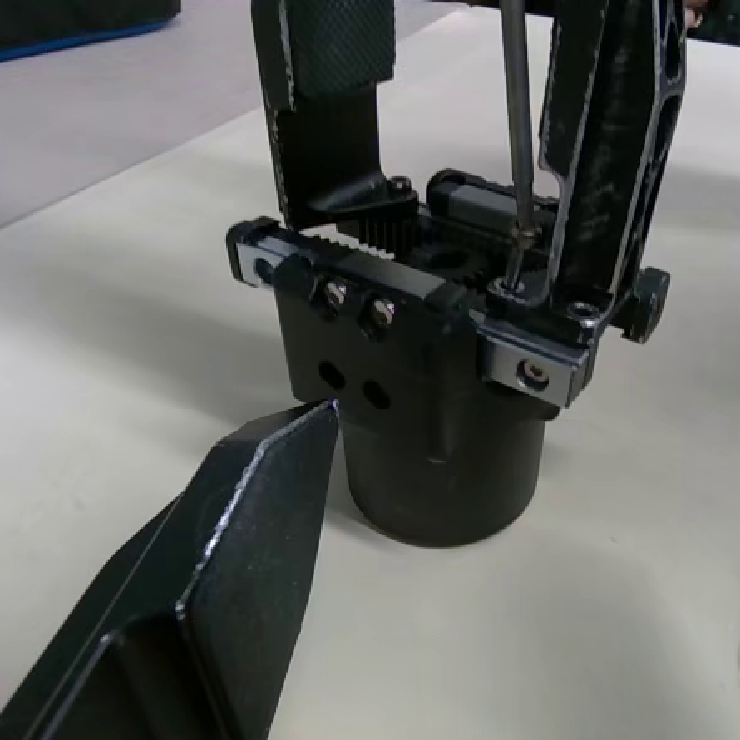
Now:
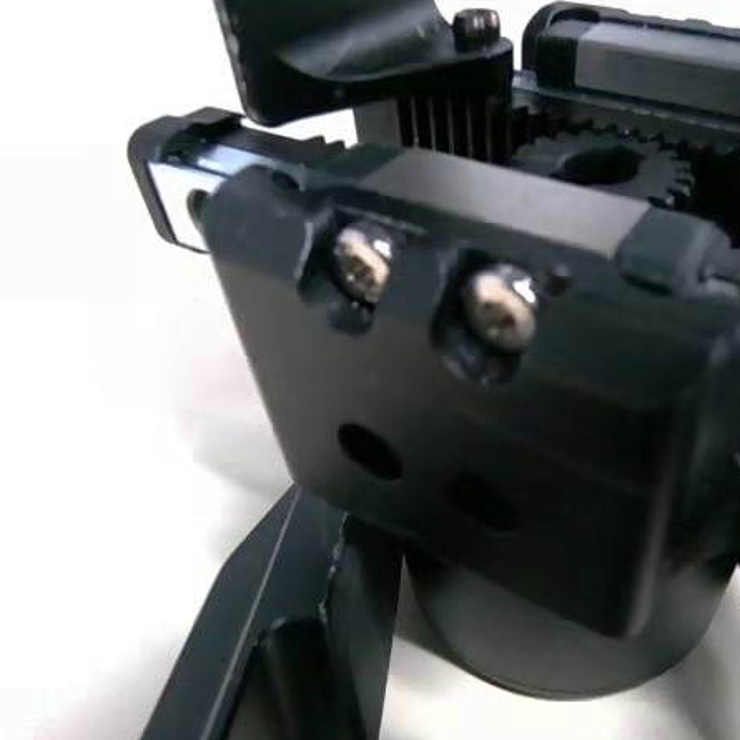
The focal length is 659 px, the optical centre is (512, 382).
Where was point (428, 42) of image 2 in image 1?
[375, 192]
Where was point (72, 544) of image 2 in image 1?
[157, 467]
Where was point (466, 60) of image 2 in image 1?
[392, 203]
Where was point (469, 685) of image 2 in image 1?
[391, 543]
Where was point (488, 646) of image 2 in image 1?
[397, 503]
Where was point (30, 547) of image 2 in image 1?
[133, 468]
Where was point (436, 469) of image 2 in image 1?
[362, 383]
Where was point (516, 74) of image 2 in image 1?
[421, 206]
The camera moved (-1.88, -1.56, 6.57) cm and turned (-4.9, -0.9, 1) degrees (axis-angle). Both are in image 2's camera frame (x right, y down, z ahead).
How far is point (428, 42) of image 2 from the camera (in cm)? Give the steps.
In image 1: (375, 192)
Lens distortion: small
With the camera's turn undone = (375, 192) rotated by (4.9, 0.9, -1) degrees = (378, 132)
Shift in y = 132 − 42 = 90 px
Pixels from centre = 132 − 382 = -250 px
Depth = (focal length × move down − pixels from centre × move ahead) ÷ shift = (659 × (-1.56) − (-250) × 6.57) ÷ 90 = (-1028.04 − (-1642.5)) ÷ 90 = 614.46 ÷ 90 = 6.8 cm
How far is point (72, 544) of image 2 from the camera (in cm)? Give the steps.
In image 1: (157, 467)
Lens distortion: small
With the camera's turn undone = (157, 467) rotated by (4.9, 0.9, -1) degrees = (174, 416)
Shift in y = 416 − 544 = -128 px
Pixels from centre = 416 − 382 = 34 px
Depth = (focal length × move down − pixels from centre × move ahead) ÷ shift = (659 × (-1.56) − 34 × 6.57) ÷ (-128) = (-1028.04 − 223.38) ÷ (-128) = -1251.42 ÷ (-128) = 9.8 cm
